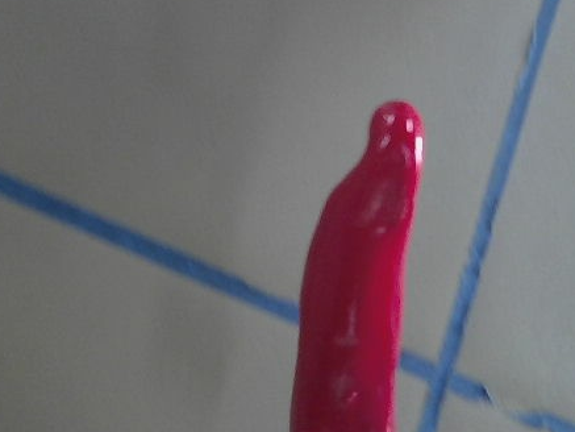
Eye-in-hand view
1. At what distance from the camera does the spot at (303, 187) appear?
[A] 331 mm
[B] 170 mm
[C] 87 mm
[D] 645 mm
A
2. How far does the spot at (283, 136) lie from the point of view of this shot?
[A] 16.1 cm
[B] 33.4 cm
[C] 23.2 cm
B
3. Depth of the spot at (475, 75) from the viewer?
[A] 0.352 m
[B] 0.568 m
A
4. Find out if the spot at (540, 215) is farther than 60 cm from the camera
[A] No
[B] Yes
A
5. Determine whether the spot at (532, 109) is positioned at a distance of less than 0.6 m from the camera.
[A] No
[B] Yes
B
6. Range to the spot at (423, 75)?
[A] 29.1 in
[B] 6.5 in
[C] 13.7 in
C
